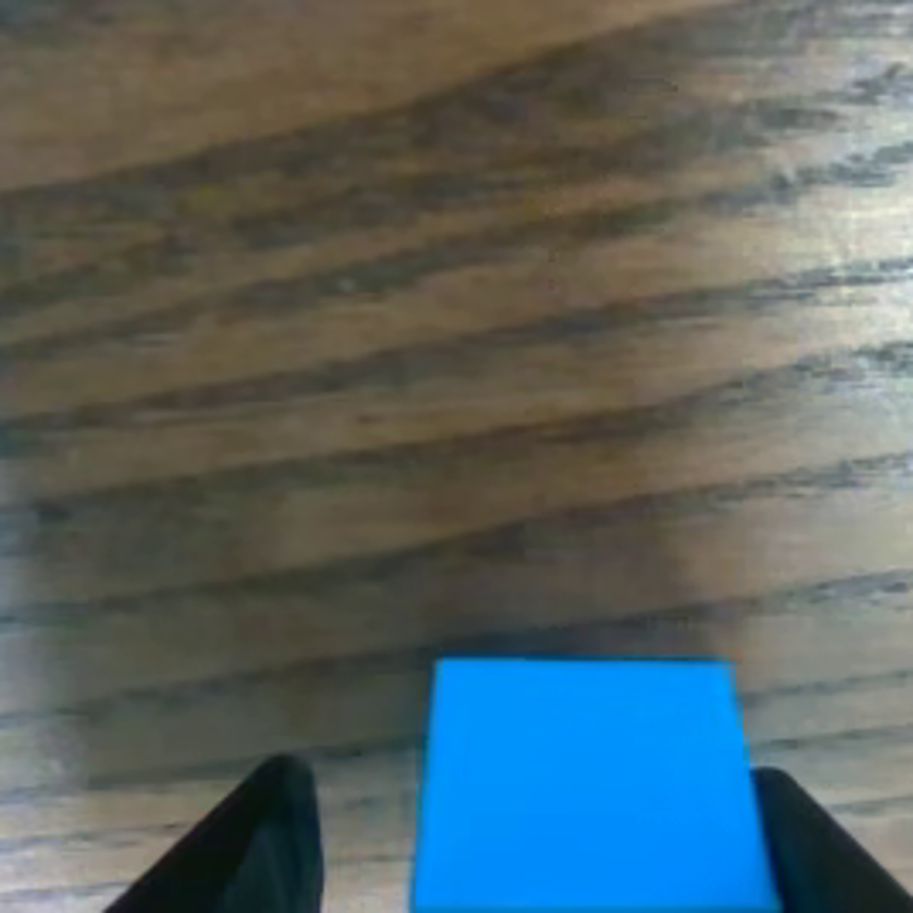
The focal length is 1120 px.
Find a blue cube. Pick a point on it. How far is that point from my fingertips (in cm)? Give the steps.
Where the fingertips would meet: pixel (523, 824), depth ≈ 9.9 cm
Blue cube: pixel (597, 911), depth ≈ 7.6 cm
Forward = object depth − fingertip depth = 7.6 − 9.9 = -2.3 cm
Right of the fingertips ≈ 0.5 cm
Down from the fingertips ≈ -0.1 cm
Total distance = √(forward² + right² + down²) = √((-2.3)² + 0.5² + (-0.1)²) = 2.4 cm
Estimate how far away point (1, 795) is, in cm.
10.6
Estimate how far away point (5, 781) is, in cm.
10.5
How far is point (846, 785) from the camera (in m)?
0.11
